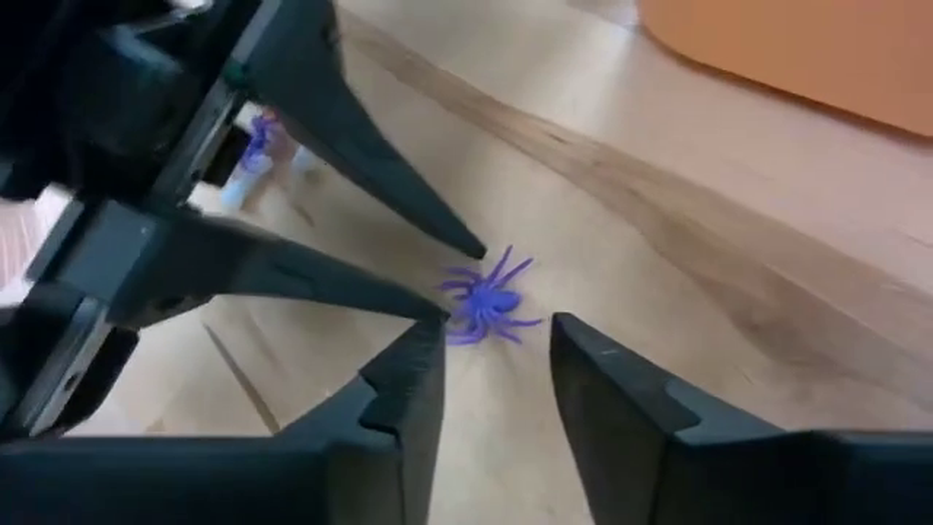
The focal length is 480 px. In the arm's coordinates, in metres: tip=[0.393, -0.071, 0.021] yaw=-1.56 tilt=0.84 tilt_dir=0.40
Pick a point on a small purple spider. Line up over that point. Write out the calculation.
Small purple spider: at (490, 301)
Going straight down, the gripper lands at: (535, 359)
Gap right in the image ≈ -0.012 m
Gap up in the image ≈ 0.018 m
Image right, in the arm's axes = (cos(yaw), sin(yaw)) = (cos(-1.56), sin(-1.56)) = (0.011, -1.000)
Image up, in the arm's axes = (-sin(yaw), cos(yaw)) = (1.000, 0.011)
Move = gap right × image right + gap up × image up = -0.012 × (0.011, -1.000) + 0.018 × (1.000, 0.011) = (0.018, 0.012) m
Target = tip + move = (0.393, -0.071) + (0.018, 0.012) = (0.411, -0.059) m
Distance to move = √(0.018² + 0.012²) = 0.022 m
Lined up before the move (within 0.02 m)? 0.022 ≥ 0.02, so no
